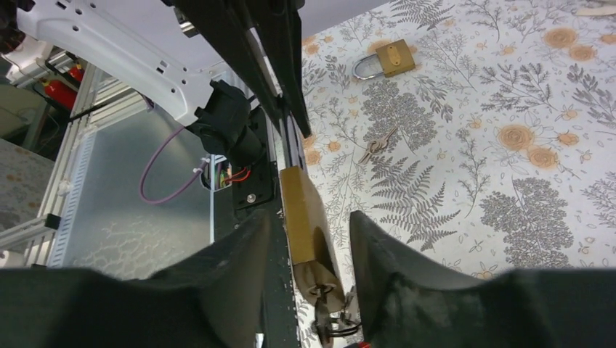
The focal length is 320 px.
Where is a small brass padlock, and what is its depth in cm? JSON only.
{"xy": [396, 61], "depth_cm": 52.1}
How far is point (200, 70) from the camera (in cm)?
74.3
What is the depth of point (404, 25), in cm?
57.3
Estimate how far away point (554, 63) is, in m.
0.436
